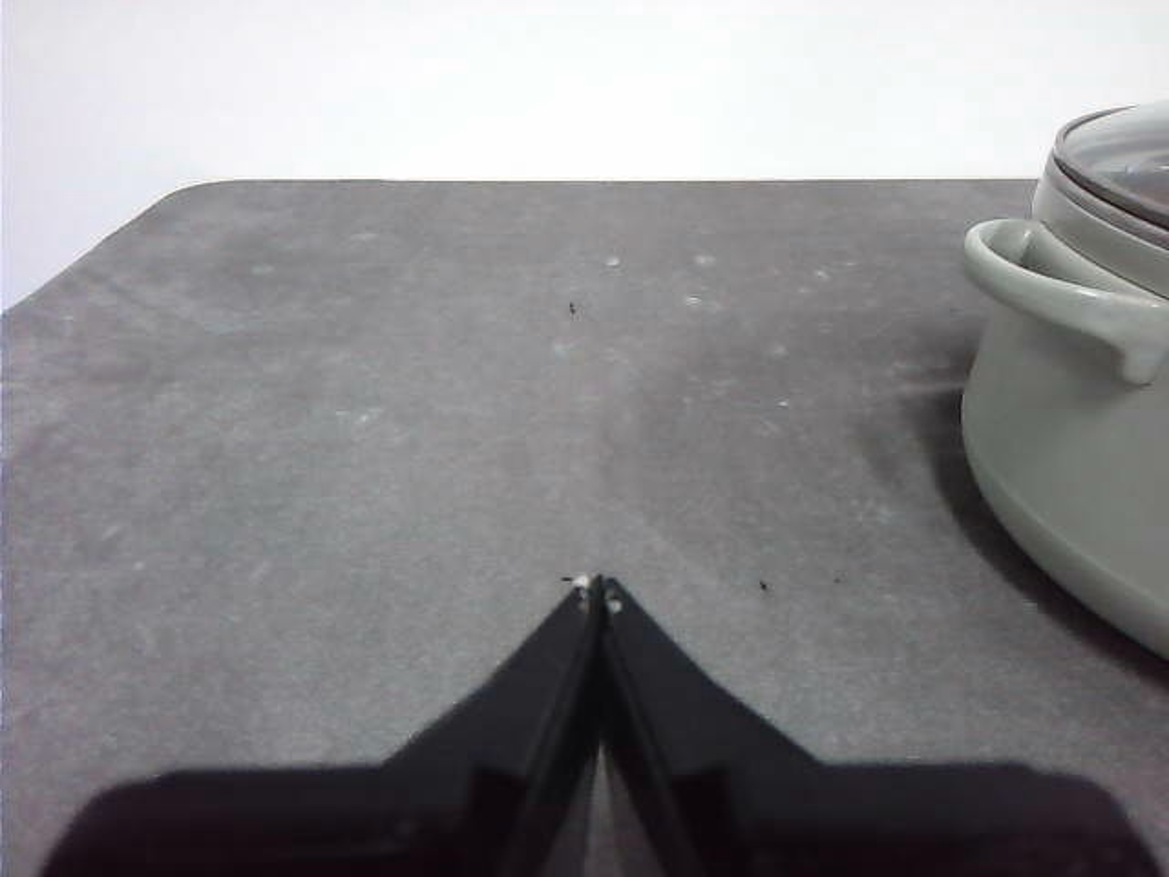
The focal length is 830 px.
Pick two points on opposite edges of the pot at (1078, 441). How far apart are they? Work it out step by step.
Physical size ≈ 16.5 cm
Opposite edges: (1064, 128), (1064, 587)
Size in pixels = 587 - 128 = 459 px
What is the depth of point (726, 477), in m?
0.36
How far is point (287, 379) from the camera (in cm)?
43.3
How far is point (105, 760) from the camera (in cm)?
24.4
